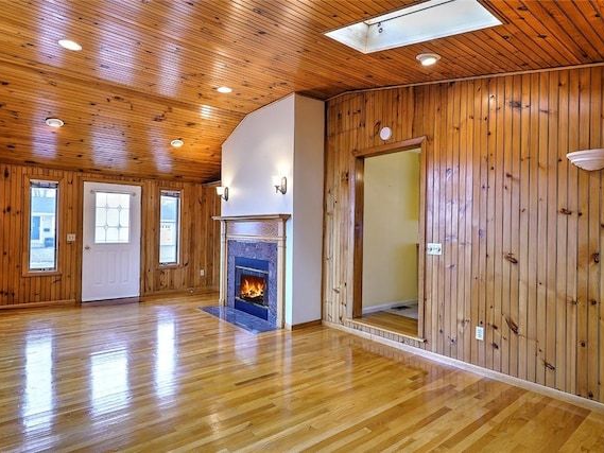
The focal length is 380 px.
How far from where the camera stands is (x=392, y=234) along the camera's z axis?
565 centimetres

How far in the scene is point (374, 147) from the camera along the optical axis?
174 inches

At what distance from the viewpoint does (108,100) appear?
458cm

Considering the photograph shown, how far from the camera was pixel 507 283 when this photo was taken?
325 cm

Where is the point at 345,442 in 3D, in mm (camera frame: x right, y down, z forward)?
(257, 1277, 2255)

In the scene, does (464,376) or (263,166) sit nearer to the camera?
(464,376)

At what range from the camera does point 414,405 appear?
2.76m

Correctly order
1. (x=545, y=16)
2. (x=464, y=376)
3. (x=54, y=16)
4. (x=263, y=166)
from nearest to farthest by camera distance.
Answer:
(x=545, y=16) → (x=54, y=16) → (x=464, y=376) → (x=263, y=166)

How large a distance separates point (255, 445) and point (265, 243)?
3.11m

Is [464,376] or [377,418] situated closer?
[377,418]

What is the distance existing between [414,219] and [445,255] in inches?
93.7

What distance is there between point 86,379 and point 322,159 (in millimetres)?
3481

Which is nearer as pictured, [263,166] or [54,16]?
[54,16]

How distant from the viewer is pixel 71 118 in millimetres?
4841

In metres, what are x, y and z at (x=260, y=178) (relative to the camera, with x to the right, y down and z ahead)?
(-0.57, -0.66, 5.31)

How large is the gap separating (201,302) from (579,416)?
515 centimetres

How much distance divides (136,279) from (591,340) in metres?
6.52

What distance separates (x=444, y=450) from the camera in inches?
86.8

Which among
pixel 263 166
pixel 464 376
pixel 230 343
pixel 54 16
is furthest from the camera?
pixel 263 166

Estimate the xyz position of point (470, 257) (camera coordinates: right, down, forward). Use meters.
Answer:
(1.55, 0.28, 3.51)

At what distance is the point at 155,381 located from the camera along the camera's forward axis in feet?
10.2

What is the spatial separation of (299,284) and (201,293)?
10.3 ft

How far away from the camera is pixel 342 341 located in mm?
4307
